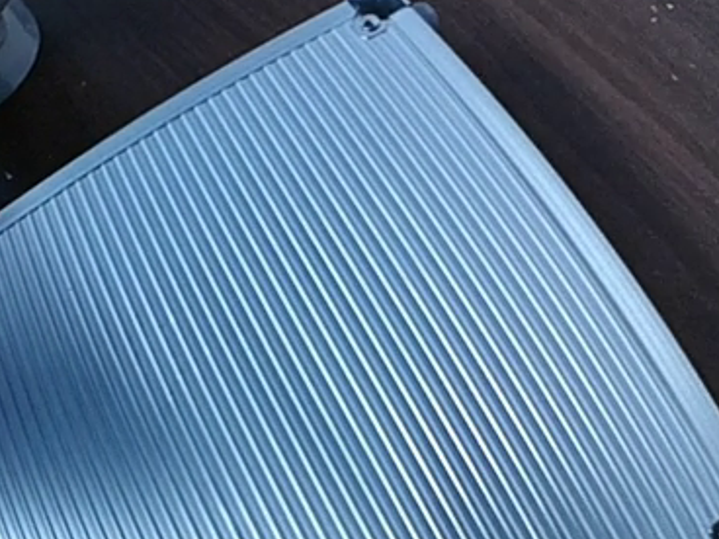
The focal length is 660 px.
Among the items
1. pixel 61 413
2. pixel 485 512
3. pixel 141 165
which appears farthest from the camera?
pixel 141 165

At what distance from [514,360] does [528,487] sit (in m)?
0.030

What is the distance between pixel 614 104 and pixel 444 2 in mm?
85

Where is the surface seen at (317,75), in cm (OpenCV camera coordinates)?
(-1.2, -5.8, 19.3)

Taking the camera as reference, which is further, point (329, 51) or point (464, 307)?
point (329, 51)

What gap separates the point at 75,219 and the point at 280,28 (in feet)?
0.464

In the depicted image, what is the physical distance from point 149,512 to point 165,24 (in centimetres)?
22.9

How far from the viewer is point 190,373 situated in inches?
6.49

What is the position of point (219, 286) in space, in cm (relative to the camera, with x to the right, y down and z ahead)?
(-3.7, 0.4, 17.2)

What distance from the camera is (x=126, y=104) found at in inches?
10.93

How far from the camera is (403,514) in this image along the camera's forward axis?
147 millimetres

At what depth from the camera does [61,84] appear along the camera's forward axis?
288 millimetres

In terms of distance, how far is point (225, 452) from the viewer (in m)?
0.157

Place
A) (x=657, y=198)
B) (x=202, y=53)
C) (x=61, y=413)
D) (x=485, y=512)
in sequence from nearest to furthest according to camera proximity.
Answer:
(x=485, y=512)
(x=61, y=413)
(x=657, y=198)
(x=202, y=53)

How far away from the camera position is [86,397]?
0.544ft

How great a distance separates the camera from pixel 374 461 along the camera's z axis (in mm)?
152

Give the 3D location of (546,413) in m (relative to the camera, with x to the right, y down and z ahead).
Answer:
(0.045, 0.033, 0.151)

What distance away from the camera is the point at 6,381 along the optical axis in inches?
6.71

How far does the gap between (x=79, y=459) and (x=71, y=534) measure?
2.0 cm

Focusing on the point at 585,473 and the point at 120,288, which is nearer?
the point at 585,473

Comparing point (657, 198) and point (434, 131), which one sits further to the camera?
point (657, 198)

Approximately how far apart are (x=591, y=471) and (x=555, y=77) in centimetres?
16.7

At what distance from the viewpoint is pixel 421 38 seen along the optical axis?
0.631 ft
